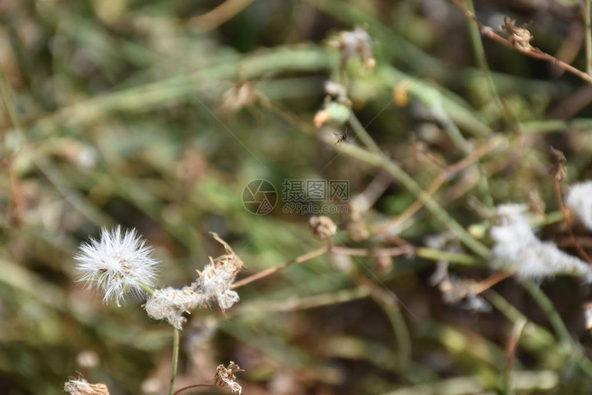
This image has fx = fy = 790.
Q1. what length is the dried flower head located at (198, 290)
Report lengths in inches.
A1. 1.2 inches.

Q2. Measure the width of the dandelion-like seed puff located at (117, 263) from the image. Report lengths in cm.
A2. 2.4 centimeters.

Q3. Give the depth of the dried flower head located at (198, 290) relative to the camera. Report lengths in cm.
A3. 23.2 centimeters.

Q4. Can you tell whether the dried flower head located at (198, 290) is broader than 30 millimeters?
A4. Nope.

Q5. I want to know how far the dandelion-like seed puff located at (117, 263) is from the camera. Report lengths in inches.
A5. 8.9 inches.

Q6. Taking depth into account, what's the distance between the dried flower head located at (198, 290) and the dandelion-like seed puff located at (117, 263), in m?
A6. 0.025 meters.

